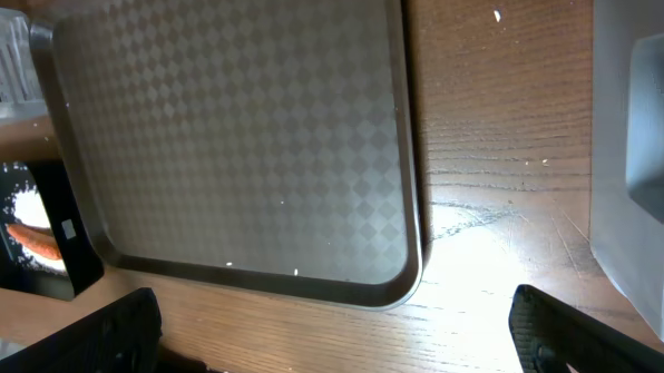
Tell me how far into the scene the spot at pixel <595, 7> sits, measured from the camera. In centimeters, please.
It's about 19.0 centimeters away.
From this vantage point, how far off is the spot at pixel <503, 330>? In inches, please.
Looks like 10.3 inches.
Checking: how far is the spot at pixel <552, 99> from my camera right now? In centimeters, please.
21.1 centimeters.
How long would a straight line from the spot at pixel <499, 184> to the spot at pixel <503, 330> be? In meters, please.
It's about 0.109 meters.
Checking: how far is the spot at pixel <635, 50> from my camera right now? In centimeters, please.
Depth: 14.2 centimeters.
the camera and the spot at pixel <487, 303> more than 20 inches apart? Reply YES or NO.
NO.
